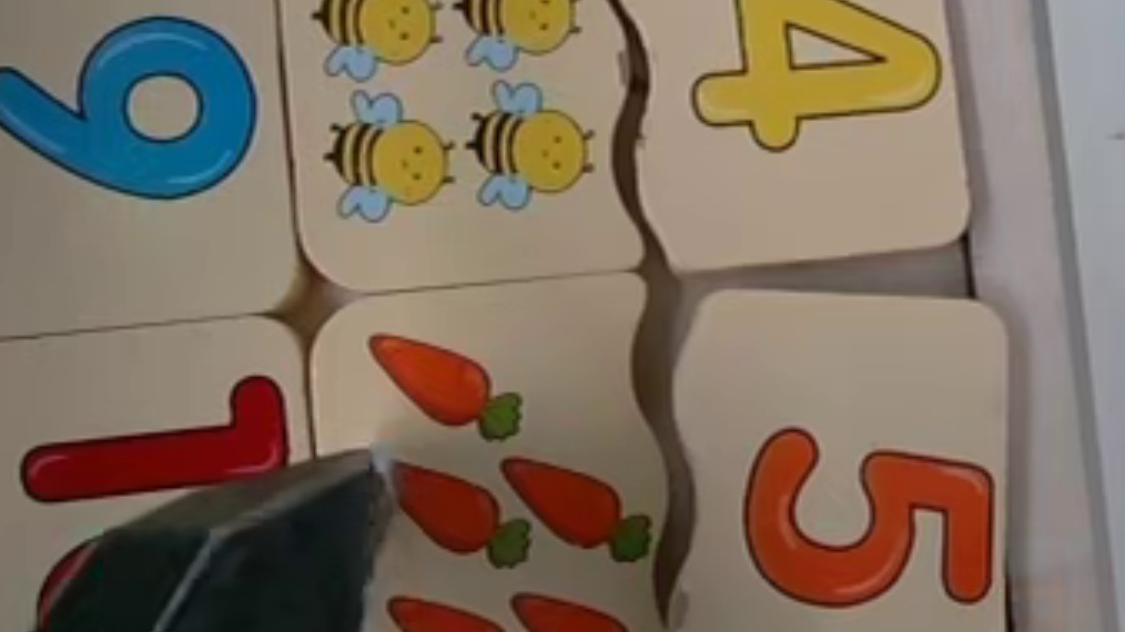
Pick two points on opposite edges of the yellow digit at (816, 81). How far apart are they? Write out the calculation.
Physical size ≈ 1.3 cm
Edge pixels: (789, 147), (848, 6)
Size in the image = √((848 - 789)² + (147 - 6)²) = 153 px
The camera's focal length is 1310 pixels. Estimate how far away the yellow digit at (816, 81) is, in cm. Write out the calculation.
Distance = focal length × physical size / size in the image = 1310 × 1.3 / 153 = 11.1 cm
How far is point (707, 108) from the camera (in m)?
0.112
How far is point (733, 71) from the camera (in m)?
0.112
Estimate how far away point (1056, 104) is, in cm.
11.7
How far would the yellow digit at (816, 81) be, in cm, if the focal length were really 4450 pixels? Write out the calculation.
Distance = focal length × physical size / size in the image = 4450 × 1.3 / 153 = 37.8 cm
